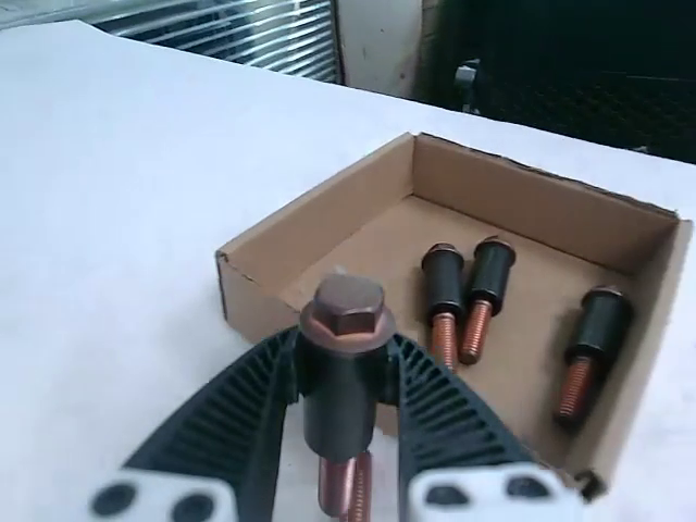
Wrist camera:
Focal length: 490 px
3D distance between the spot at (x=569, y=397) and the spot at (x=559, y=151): 23.8 centimeters
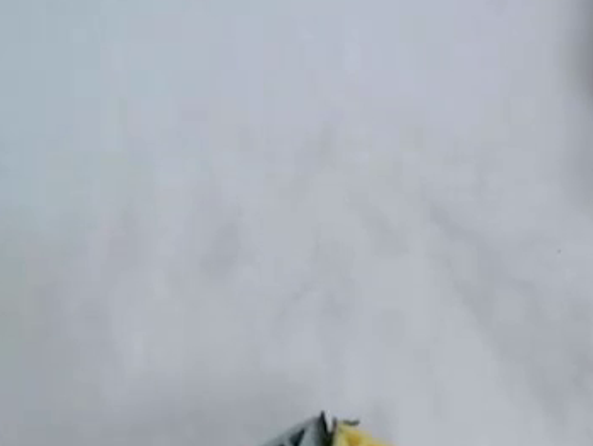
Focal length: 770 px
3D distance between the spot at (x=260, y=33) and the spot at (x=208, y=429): 11.6 centimeters
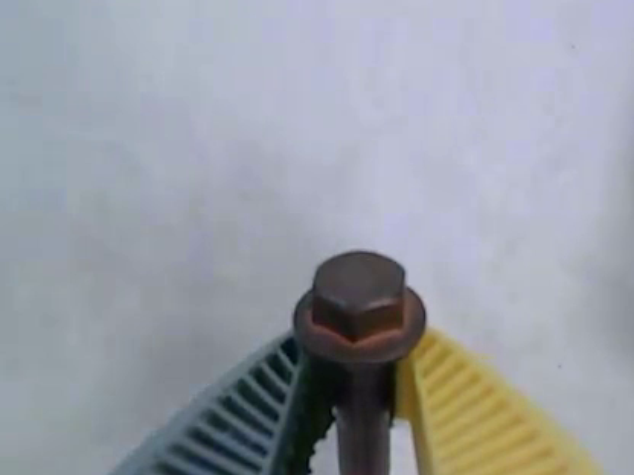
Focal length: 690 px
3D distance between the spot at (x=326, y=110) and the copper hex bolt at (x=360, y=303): 7.5 centimeters
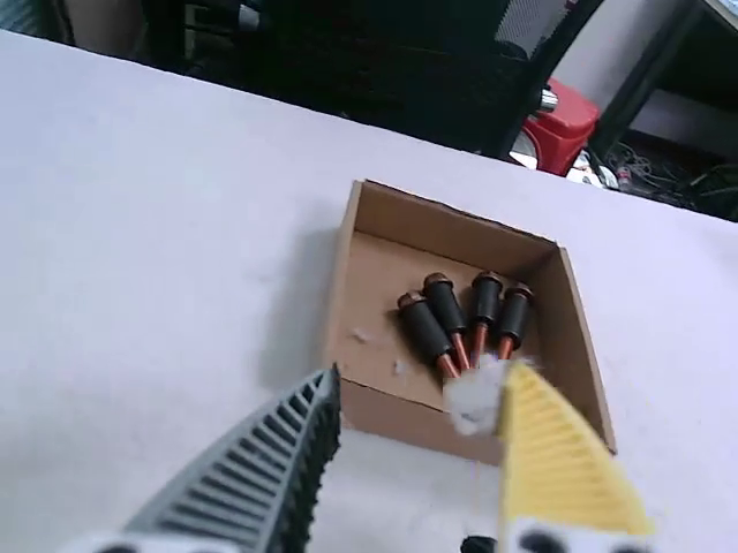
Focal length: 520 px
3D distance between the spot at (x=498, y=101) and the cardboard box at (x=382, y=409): 64.2 centimeters
